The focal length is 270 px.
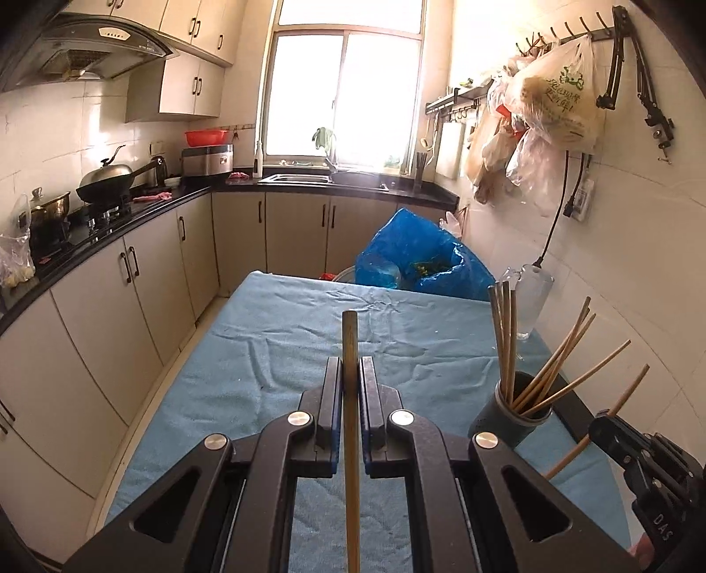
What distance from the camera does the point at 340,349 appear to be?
0.442 m

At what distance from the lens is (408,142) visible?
1.756 metres

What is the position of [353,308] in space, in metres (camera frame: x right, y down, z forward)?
(0.005, 0.028, 0.549)

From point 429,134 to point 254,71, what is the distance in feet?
4.545

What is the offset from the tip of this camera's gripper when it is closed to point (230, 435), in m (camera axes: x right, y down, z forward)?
(-0.145, 0.137, 0.145)

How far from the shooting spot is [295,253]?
1.580 meters

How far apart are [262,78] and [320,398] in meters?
2.221

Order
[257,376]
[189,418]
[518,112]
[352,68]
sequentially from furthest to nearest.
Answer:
[352,68] > [518,112] > [257,376] > [189,418]

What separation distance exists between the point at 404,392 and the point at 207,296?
1.542 metres

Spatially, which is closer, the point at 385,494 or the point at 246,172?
the point at 385,494

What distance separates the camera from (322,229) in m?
1.502

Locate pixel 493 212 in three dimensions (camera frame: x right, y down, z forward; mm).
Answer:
(596, -345, 978)

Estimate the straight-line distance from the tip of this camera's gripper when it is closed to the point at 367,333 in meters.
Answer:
0.358

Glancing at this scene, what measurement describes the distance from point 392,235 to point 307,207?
2.560ft

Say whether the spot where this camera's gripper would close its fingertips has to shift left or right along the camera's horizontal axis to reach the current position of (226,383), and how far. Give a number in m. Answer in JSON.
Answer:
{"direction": "left", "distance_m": 0.178}

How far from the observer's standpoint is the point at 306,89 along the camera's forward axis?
159.1 centimetres

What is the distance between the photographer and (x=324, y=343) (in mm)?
449

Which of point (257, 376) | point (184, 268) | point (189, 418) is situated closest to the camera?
point (189, 418)

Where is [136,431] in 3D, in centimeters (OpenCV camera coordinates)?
(-94.6, 60.2, 80.1)

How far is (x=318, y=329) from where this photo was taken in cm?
47.8

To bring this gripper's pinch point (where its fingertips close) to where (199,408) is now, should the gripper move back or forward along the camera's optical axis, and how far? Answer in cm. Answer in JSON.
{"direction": "forward", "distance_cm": 16.6}

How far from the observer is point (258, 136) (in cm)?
169.1

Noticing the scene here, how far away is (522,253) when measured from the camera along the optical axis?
78.1cm

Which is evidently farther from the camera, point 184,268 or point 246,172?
point 246,172

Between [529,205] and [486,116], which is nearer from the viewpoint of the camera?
[529,205]

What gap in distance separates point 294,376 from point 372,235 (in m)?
1.240

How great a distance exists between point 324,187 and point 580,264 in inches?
49.07
